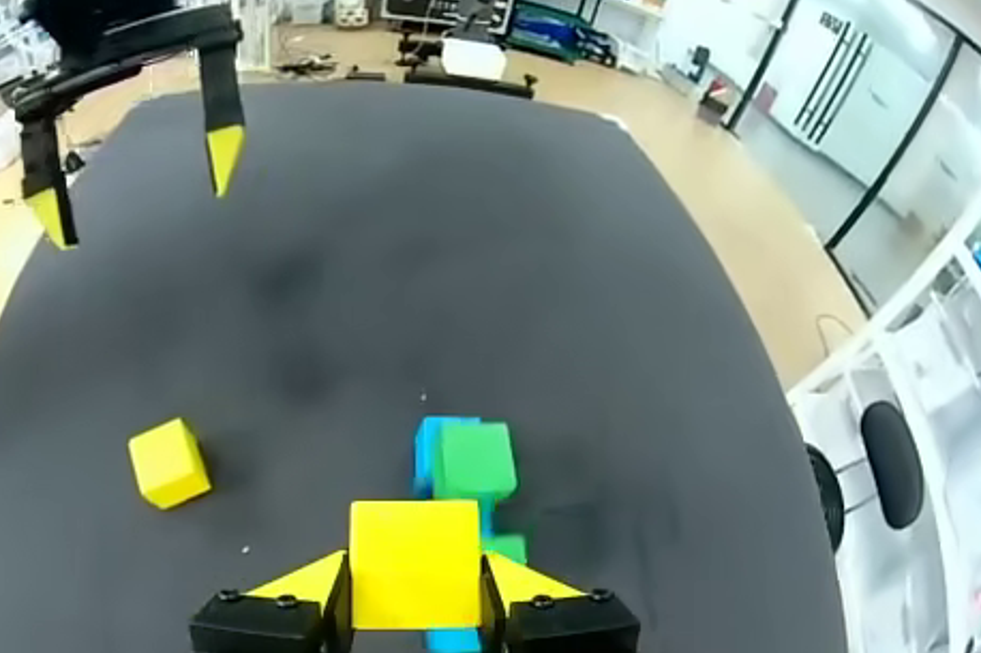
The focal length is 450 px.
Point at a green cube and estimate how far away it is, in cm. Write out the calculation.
Position in the image: (472, 467)
Edge pixels: (435, 463), (512, 463)
Apparent span = 512 - 435 = 77 px
Real span ~ 3.2 cm
Distance = focal length * real span / apparent span = 450 * 3.2 / 77 = 18.7 cm
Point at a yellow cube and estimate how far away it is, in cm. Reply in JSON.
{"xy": [168, 463], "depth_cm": 18.9}
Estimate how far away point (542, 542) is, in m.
0.230
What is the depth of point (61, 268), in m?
0.268
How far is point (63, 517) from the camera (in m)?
0.187
